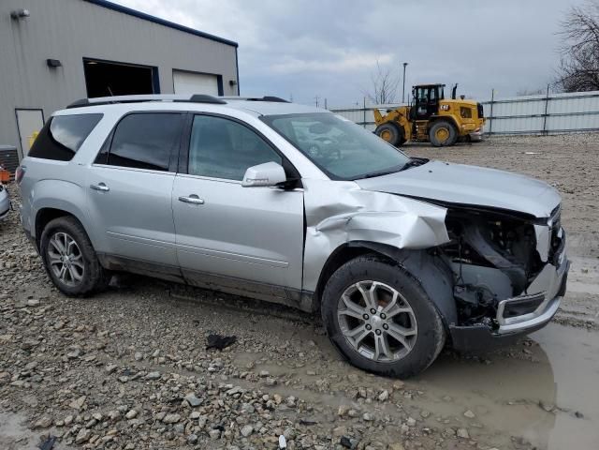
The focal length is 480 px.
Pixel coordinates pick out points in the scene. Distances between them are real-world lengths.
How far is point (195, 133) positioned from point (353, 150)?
129 centimetres

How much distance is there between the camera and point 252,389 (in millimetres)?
3158

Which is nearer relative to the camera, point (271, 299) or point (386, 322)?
point (386, 322)

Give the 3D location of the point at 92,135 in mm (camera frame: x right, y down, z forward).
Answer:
(-1901, -820, 4410)

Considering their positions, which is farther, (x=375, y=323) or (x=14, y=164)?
(x=14, y=164)

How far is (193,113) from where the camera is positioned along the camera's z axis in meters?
3.93

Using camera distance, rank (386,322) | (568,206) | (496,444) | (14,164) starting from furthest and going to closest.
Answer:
(14,164) > (568,206) > (386,322) > (496,444)

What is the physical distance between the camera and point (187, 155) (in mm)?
3863

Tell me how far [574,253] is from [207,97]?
14.7ft

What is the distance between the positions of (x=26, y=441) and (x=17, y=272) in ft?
10.9

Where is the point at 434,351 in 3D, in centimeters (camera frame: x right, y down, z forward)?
(84, 78, 299)

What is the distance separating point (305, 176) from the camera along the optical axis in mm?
3352

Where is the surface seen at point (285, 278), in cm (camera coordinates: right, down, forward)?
(-10, 39, 347)

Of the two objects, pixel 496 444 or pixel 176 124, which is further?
pixel 176 124

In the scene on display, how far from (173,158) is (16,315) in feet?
6.87

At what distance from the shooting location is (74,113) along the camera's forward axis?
465 centimetres

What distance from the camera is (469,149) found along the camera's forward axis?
64.1 feet

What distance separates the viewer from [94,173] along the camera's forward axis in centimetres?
427

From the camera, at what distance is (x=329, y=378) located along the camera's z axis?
3.27 metres

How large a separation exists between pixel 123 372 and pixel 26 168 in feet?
8.42

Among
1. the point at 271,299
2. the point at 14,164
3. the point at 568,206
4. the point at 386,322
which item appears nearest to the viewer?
the point at 386,322

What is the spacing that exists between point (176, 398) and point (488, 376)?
2082 millimetres

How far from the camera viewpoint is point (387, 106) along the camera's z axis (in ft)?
90.0
